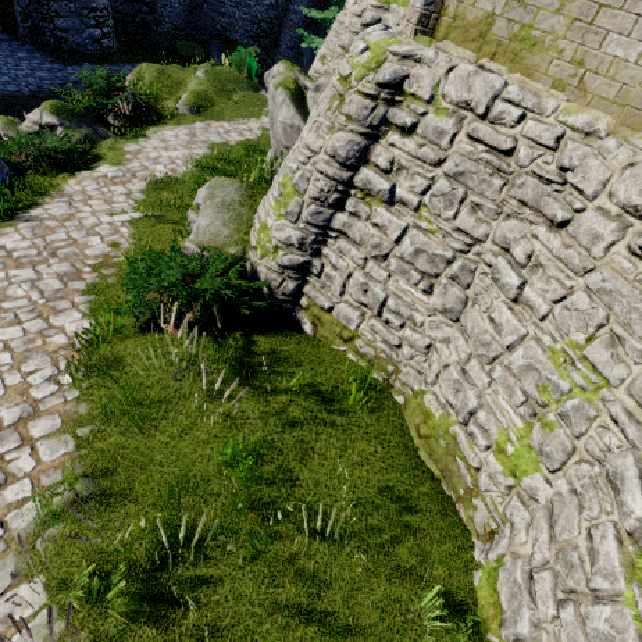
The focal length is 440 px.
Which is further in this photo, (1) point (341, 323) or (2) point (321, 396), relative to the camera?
(1) point (341, 323)

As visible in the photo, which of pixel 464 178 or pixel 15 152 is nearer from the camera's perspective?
pixel 464 178

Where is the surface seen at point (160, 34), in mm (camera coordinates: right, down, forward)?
(-10333, -18597, 27513)

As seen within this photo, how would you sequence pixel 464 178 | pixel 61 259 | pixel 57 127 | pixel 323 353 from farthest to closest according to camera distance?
pixel 57 127 → pixel 61 259 → pixel 323 353 → pixel 464 178

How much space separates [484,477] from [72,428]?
4868mm

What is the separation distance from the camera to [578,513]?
14.2ft

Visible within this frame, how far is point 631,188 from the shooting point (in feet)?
13.1

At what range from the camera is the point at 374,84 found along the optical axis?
550 cm

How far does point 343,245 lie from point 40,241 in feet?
19.1

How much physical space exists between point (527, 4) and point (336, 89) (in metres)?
2.46

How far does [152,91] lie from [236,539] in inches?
645

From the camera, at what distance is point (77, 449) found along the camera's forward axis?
5.26 m

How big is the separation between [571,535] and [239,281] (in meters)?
5.20

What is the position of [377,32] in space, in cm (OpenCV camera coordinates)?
(76, -385, 558)

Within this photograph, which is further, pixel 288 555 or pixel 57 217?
pixel 57 217

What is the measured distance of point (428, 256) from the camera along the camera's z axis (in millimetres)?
5906

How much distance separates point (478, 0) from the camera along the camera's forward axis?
494cm

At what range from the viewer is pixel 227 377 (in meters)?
6.39

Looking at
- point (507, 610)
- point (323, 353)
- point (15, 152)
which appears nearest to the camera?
point (507, 610)

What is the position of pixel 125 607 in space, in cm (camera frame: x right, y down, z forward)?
(-168, 246, 416)

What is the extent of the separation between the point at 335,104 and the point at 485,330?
143 inches

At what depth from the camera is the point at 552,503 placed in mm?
4646

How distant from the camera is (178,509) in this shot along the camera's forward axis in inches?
198
